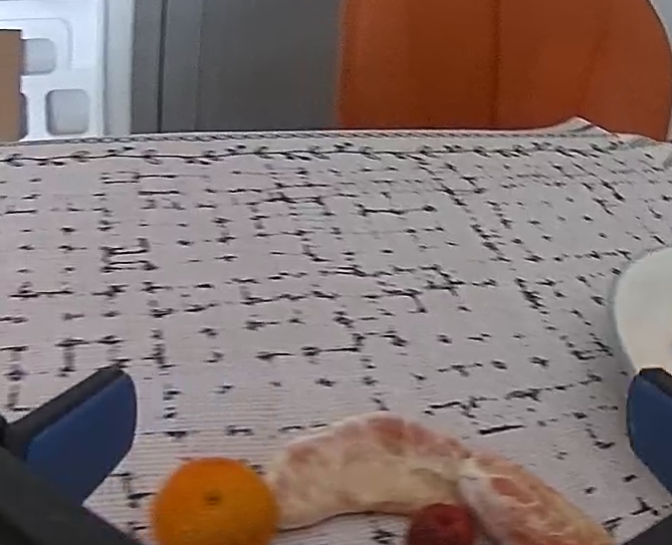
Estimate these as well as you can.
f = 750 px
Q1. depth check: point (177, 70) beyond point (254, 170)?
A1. yep

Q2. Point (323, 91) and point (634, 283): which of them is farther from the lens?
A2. point (323, 91)

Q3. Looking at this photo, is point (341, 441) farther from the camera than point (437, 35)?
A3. nope

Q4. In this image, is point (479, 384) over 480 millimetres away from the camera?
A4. nope

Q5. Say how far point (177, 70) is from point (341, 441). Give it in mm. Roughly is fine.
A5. 1544 millimetres

